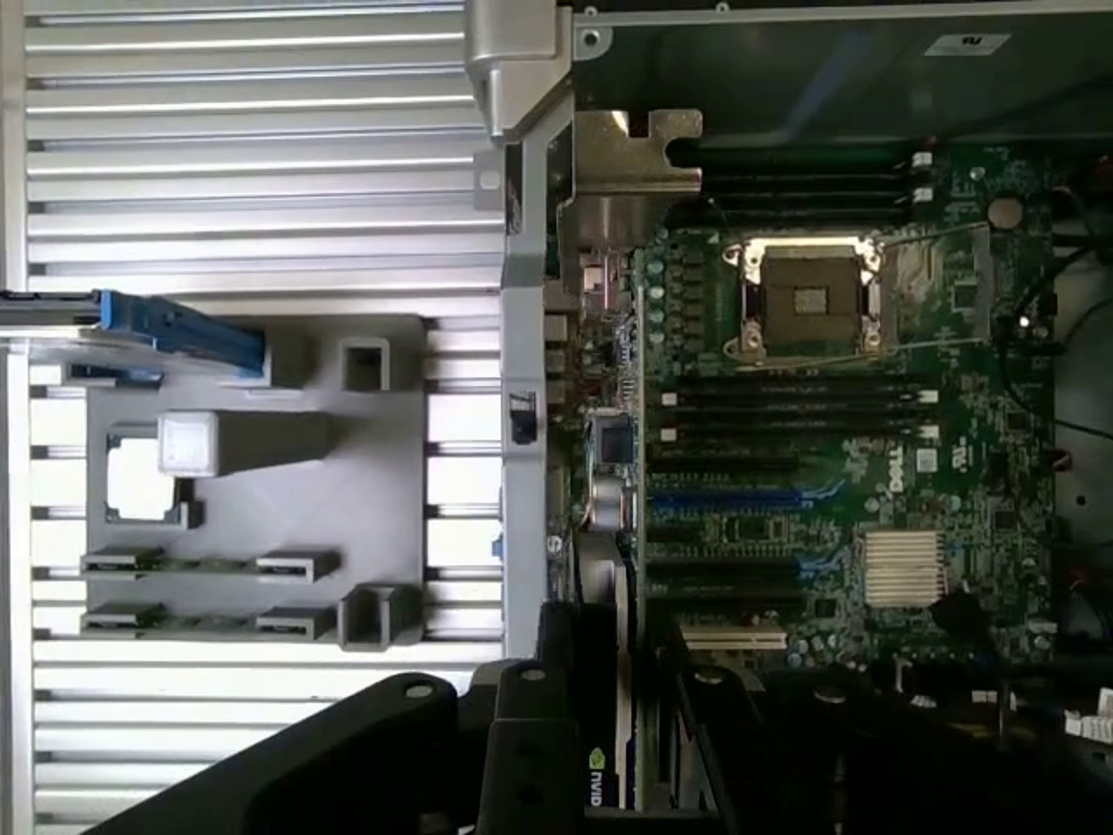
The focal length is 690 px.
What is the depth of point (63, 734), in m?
0.45
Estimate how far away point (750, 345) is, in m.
0.40
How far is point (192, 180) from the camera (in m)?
0.44
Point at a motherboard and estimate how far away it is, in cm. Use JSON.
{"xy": [840, 461], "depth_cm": 40.1}
